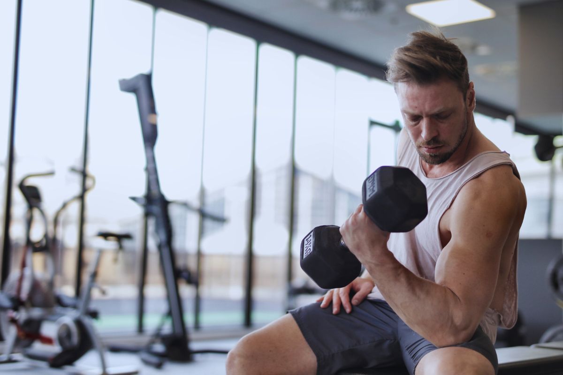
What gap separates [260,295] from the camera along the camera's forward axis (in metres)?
6.44

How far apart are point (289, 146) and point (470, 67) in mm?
2596

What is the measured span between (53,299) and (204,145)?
2298mm

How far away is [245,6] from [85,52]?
1.54 meters

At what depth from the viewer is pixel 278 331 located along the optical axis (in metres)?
1.61

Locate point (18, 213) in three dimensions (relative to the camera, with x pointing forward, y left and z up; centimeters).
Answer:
(459, 200, -19)

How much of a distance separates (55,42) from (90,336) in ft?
8.18

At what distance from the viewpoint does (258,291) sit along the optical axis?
21.0ft

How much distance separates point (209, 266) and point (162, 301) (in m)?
1.59

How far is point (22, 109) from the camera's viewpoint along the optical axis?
15.1 ft

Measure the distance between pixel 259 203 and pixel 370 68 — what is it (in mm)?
2234

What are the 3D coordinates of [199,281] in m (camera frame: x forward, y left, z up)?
(5.77, 0.78, -0.90)

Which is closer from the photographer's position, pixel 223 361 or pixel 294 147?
pixel 223 361

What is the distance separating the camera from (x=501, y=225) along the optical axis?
1.28m

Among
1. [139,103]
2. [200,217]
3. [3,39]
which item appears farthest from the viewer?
[200,217]

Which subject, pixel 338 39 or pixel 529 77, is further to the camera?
pixel 338 39

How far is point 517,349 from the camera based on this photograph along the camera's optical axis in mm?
2057

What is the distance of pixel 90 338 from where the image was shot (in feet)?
11.6

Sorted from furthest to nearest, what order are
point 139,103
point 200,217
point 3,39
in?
point 200,217
point 3,39
point 139,103

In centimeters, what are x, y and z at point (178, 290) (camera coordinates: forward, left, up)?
(383, 66, -65)

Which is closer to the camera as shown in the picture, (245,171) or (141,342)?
(141,342)

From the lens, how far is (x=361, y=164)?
7.11 meters

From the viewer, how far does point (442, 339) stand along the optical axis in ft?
4.10
